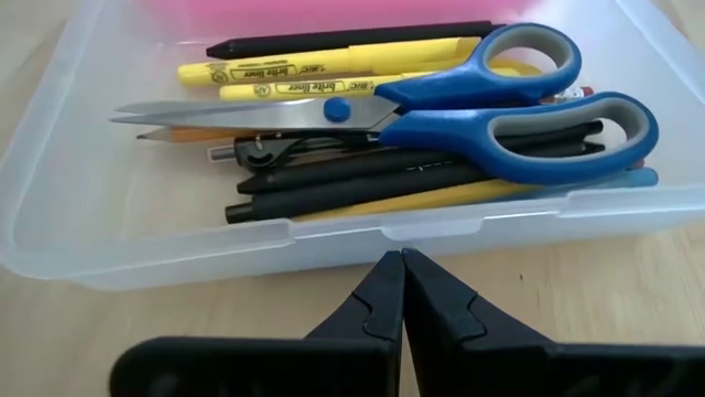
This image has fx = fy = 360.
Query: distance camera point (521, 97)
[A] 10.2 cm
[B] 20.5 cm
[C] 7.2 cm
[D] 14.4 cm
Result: [D]
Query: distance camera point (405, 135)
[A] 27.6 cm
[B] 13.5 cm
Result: [B]
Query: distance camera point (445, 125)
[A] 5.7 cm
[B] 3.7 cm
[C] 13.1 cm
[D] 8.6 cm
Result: [C]
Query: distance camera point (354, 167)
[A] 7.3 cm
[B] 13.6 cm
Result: [B]
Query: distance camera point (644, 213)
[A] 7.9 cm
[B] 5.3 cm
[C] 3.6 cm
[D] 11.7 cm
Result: [D]
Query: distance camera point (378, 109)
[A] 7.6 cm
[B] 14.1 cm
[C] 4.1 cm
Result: [B]
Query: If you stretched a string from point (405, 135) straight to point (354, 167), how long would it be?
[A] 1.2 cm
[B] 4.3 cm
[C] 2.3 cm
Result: [C]
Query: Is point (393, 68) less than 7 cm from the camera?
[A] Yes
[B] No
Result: [B]
